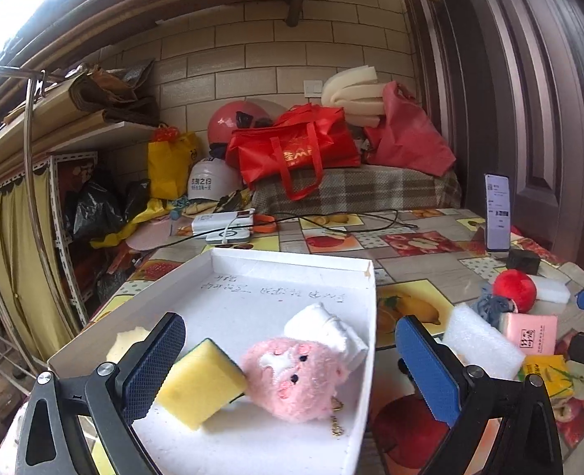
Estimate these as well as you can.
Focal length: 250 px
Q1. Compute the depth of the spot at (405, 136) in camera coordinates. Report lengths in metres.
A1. 0.729

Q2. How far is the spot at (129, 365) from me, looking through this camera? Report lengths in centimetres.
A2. 6.4

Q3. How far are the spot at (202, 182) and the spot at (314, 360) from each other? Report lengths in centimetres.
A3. 81.2

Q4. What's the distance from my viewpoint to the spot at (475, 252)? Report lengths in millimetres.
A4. 420

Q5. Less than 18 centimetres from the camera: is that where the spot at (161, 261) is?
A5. no

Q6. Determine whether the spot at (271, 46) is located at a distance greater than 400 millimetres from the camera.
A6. yes

